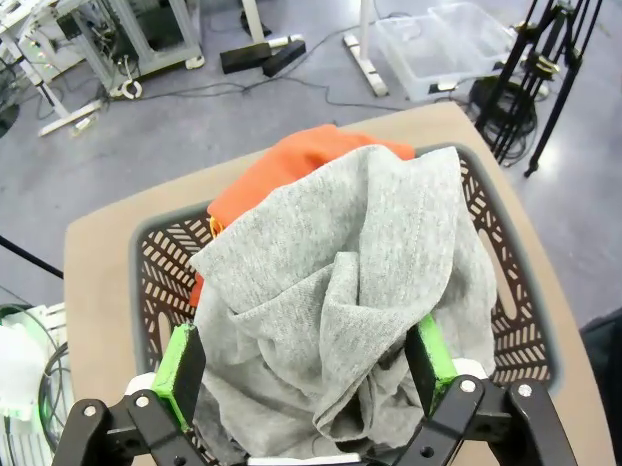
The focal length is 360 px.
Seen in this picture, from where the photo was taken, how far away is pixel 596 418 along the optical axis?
0.925ft

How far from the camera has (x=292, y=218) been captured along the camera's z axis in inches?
5.99

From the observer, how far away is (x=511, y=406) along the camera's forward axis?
3.14 inches

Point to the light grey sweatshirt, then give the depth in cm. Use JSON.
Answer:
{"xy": [342, 302], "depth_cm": 13.0}

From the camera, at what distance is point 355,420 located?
0.515 feet

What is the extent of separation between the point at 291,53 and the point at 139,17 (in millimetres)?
967

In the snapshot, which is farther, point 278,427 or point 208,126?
point 208,126

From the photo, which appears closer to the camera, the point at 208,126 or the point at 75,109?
the point at 208,126

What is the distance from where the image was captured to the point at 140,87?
5.725ft

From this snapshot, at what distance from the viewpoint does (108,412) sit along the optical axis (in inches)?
3.29

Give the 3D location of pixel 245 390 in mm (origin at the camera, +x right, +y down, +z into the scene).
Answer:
(-42, 101, 217)

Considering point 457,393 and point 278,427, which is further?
point 278,427

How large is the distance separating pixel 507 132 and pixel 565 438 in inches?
49.22

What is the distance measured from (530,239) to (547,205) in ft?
3.931

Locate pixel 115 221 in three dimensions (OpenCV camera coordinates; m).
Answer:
(-0.265, -0.017, 0.446)

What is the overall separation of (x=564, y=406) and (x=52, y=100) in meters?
2.378

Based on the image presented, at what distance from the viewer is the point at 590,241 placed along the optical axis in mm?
1219

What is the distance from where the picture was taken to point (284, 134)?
1.611 m
